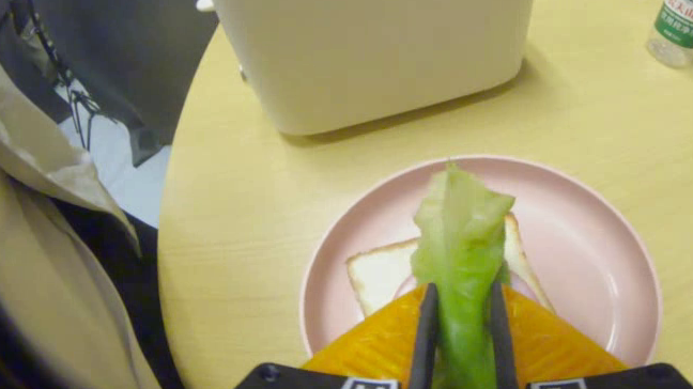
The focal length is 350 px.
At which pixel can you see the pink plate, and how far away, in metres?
(595, 255), 0.165 metres

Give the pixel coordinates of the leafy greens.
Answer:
[461, 255]

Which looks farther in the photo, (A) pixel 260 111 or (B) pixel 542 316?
(A) pixel 260 111

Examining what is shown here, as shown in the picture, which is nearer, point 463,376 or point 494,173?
point 463,376

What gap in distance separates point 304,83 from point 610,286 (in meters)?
0.238

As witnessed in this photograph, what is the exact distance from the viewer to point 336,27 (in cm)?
17.8

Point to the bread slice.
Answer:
[383,271]

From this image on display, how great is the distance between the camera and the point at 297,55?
19.5 centimetres

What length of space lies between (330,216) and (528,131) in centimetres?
16.7

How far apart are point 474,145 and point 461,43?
0.089 meters

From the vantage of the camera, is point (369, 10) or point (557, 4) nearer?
point (369, 10)

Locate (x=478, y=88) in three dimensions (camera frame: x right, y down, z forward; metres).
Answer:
(0.098, -0.094, 0.243)

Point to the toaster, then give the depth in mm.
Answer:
(383, 20), 177 mm

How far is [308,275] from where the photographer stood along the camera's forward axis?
199mm

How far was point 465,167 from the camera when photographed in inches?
7.81

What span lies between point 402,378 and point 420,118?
22.9 centimetres

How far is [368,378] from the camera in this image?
86 mm

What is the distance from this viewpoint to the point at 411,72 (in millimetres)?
218

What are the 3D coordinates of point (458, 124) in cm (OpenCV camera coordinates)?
(8.6, -6.3, 25.7)

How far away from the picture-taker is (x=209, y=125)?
32.9 cm

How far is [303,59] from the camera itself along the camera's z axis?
198mm
